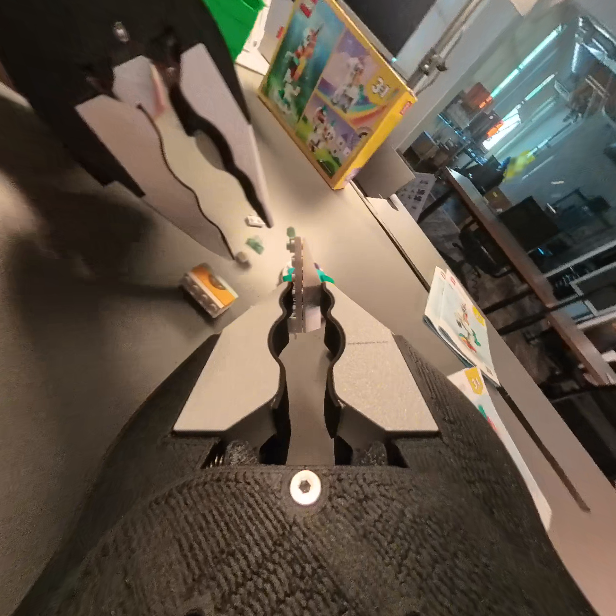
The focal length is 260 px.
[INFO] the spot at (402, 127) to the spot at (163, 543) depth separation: 4.45 m
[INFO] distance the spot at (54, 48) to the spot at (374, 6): 2.06 m
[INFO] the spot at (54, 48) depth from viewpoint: 0.10 m
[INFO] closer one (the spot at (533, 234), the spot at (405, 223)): the spot at (405, 223)
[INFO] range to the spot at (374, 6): 1.40 m
